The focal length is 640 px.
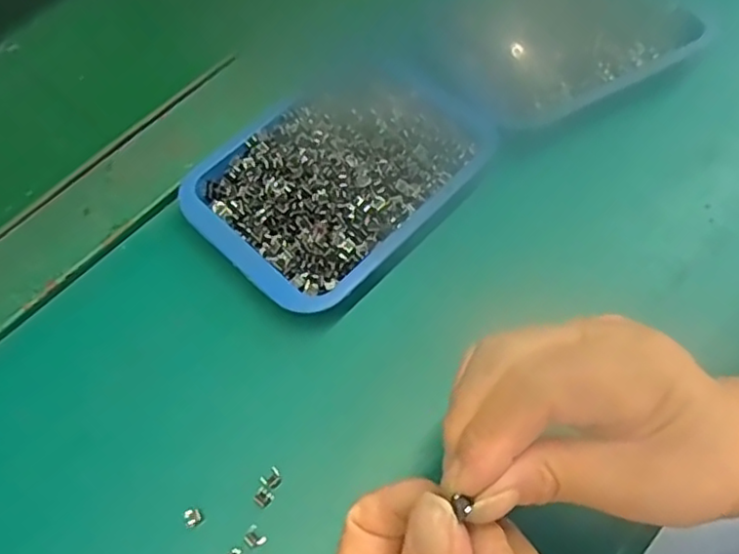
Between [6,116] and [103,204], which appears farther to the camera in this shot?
[6,116]

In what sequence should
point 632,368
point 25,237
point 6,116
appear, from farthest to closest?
point 6,116 > point 25,237 > point 632,368

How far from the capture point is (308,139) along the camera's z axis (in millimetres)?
347

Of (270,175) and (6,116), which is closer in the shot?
(270,175)

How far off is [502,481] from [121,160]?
292mm

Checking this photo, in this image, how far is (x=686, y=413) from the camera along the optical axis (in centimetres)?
19.3

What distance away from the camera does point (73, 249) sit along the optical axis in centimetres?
35.6

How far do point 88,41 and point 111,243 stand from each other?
0.17 metres

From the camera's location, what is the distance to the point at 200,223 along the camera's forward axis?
13.43 inches

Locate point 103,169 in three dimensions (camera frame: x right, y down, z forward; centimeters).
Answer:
(-15.6, -6.3, 37.3)

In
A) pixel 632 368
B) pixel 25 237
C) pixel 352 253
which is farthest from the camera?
pixel 25 237

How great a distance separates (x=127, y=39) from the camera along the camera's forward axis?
0.44 metres

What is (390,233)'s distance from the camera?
332 mm

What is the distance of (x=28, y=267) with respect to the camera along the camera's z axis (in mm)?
352

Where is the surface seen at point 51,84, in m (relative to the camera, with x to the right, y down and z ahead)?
(-0.210, -0.127, 0.419)

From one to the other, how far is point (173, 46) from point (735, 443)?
0.40 meters

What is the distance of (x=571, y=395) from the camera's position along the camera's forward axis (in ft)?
0.61

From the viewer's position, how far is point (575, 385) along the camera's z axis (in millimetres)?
187

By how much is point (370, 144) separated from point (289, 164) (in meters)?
0.05

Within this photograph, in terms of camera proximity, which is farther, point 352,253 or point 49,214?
point 49,214

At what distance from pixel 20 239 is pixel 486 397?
0.29 metres

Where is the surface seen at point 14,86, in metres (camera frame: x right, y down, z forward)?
(-0.235, -0.126, 0.420)

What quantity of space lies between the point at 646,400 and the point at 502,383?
0.137ft
